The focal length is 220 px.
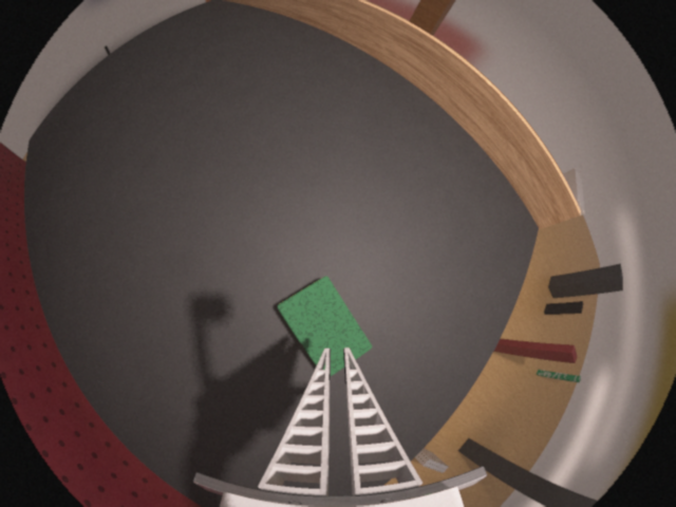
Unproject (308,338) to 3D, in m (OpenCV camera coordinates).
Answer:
(-0.031, 0.091, 0.227)

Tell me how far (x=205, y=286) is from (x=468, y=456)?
2.15 m

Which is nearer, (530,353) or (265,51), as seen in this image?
(265,51)

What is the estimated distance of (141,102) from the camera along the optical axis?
0.828ft

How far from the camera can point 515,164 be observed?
36.4 cm

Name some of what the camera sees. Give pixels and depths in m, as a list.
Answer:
- sponge (324,323): 0.233 m

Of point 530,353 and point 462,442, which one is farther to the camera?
point 462,442

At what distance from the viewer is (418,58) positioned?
0.34 m

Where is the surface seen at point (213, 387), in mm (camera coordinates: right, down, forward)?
(-157, 169, 216)

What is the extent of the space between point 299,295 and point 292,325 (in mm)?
34

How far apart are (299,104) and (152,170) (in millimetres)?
263

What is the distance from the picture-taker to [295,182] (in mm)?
287

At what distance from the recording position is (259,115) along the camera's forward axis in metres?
0.30

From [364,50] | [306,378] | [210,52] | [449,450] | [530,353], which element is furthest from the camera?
[449,450]

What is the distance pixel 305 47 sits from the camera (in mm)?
355

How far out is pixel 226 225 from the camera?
0.26 metres

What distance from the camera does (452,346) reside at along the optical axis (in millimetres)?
293

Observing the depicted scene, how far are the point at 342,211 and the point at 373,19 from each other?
0.48m
